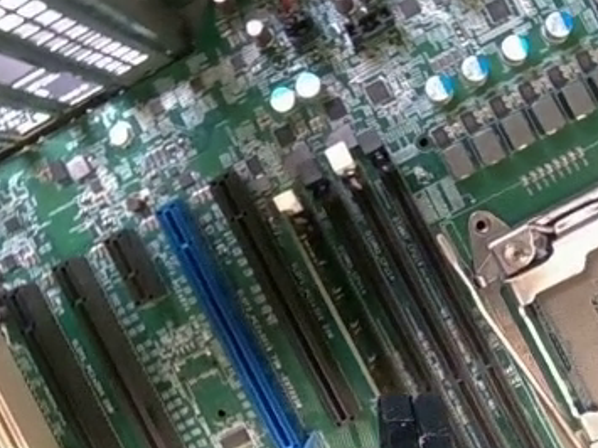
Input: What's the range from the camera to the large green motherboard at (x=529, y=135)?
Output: Roughly 7.9 inches.
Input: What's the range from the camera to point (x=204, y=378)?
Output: Roughly 9.0 inches.
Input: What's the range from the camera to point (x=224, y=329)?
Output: Roughly 8.5 inches.
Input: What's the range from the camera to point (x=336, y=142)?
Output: Roughly 8.3 inches.
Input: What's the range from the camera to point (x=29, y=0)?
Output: Roughly 6.0 inches.
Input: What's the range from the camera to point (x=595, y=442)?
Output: Roughly 7.9 inches.
